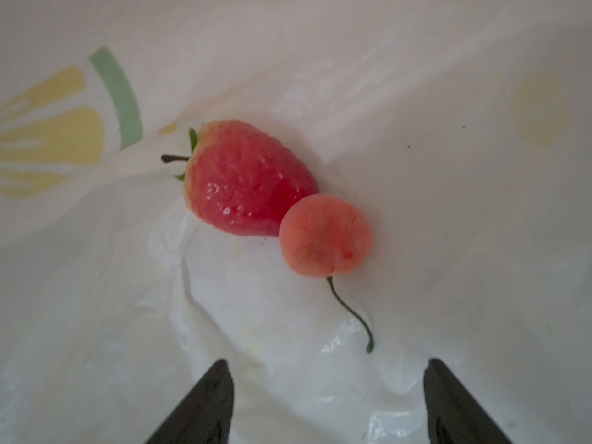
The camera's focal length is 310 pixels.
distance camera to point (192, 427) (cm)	7
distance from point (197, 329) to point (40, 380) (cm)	19
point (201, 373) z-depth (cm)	20
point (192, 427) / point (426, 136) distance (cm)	14
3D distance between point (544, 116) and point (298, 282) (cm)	14
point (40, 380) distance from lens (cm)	30
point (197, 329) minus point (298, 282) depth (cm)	4
